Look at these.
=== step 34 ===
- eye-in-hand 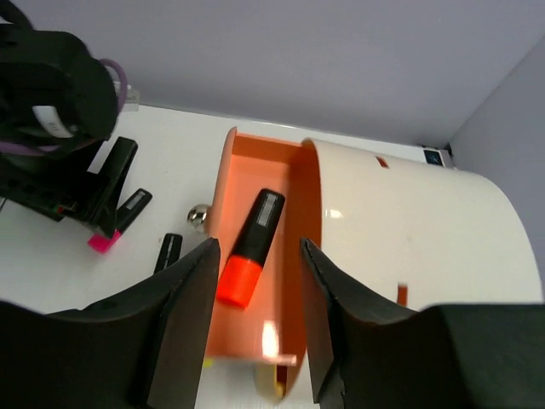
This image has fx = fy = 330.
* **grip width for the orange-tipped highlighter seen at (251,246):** 2.7 cm
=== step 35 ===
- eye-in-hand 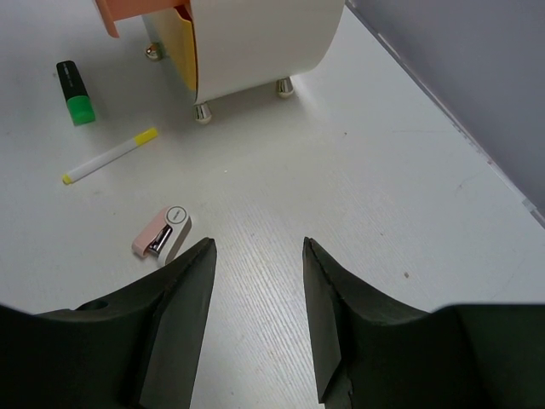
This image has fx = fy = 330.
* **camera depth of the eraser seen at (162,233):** 35.5 cm
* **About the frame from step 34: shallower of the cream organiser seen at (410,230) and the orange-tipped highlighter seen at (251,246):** the cream organiser
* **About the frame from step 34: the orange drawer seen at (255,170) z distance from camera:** 31.7 cm
